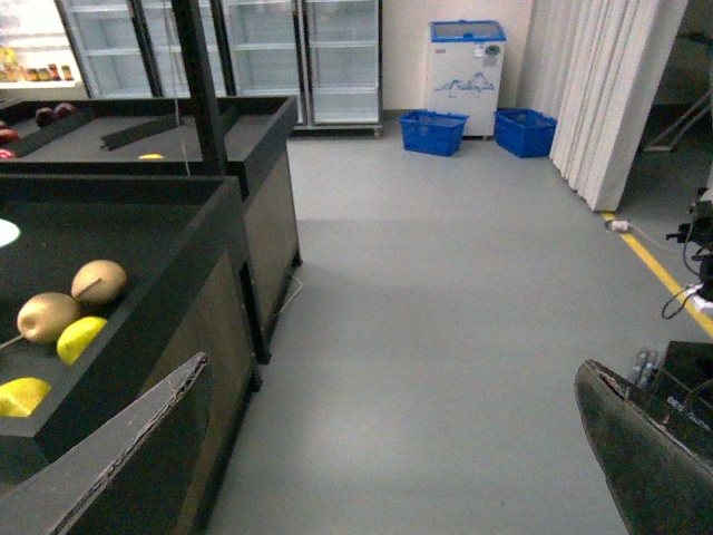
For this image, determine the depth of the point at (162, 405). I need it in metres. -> Roughly 0.080 metres.
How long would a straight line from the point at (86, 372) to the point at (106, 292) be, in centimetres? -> Roughly 26.5 centimetres.
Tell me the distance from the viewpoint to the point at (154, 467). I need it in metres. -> Roughly 0.076 metres.
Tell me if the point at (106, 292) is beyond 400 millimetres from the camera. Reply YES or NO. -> YES.
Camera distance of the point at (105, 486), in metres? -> Roughly 0.064 metres.
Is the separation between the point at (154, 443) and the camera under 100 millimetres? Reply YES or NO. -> YES.
